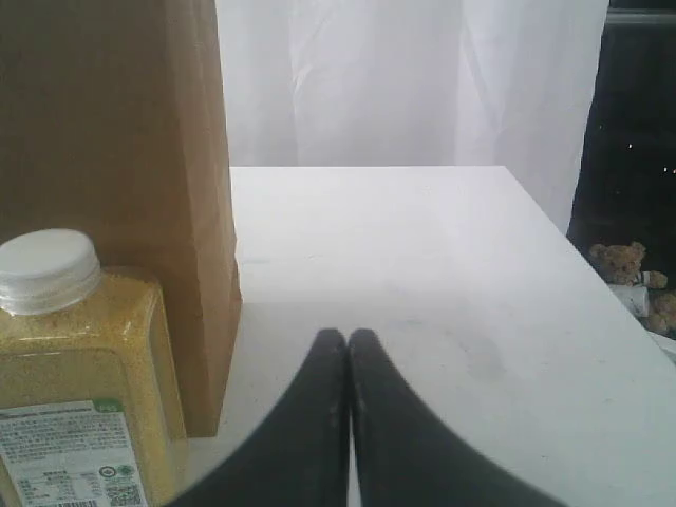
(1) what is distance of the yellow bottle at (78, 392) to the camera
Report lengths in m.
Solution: Around 0.233 m
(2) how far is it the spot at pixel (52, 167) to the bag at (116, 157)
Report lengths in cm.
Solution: Around 2.9 cm
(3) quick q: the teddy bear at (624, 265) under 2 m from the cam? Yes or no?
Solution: Yes
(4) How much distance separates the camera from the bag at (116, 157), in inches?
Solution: Around 9.5 in
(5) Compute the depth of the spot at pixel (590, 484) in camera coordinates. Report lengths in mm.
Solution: Around 297 mm
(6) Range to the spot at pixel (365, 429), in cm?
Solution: Around 8.1 cm
